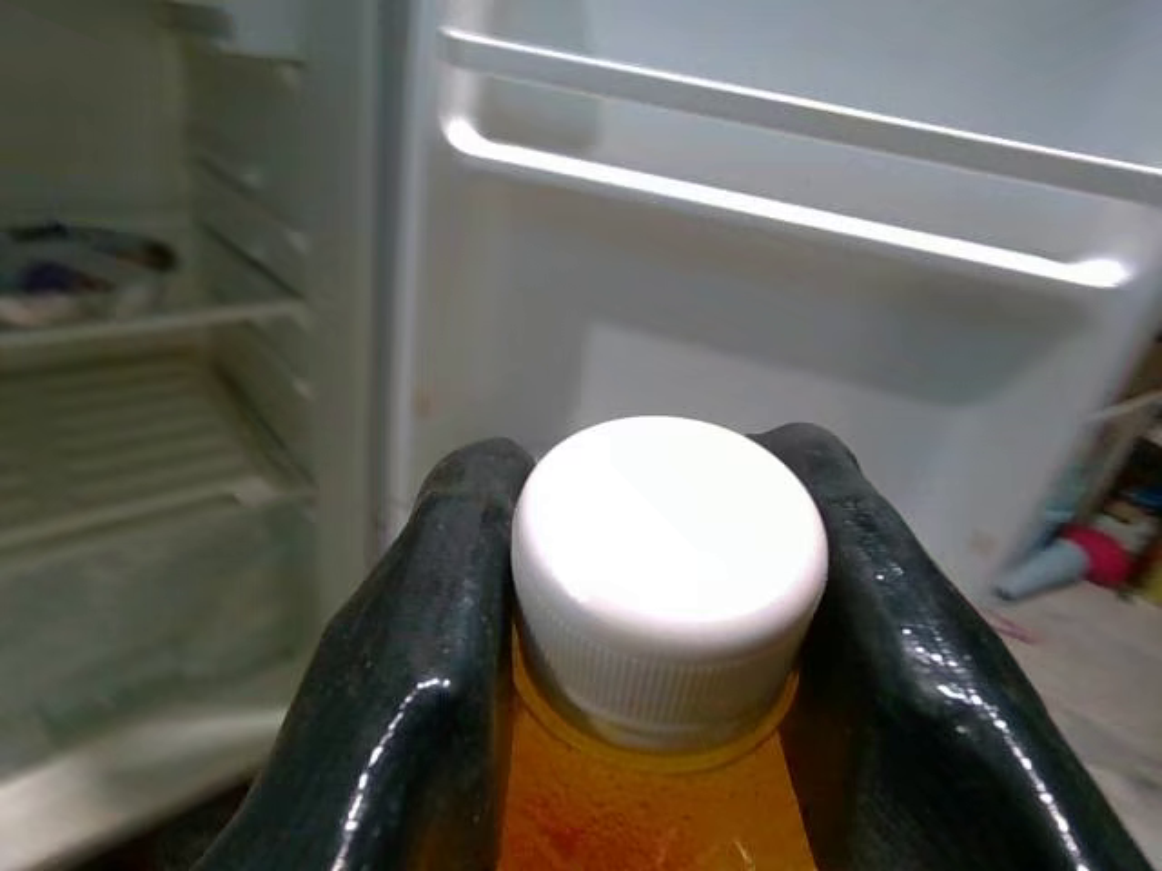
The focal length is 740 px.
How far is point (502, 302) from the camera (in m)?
0.450
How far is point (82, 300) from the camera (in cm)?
47.4
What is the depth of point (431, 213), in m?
0.377
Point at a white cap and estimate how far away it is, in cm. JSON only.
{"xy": [672, 545], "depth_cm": 6.4}
